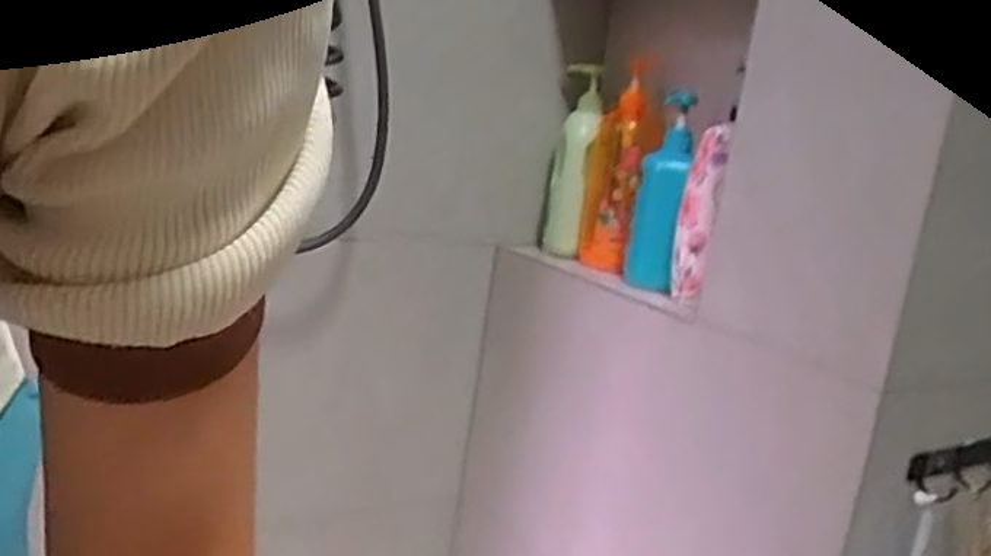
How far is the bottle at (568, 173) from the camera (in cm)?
119.4
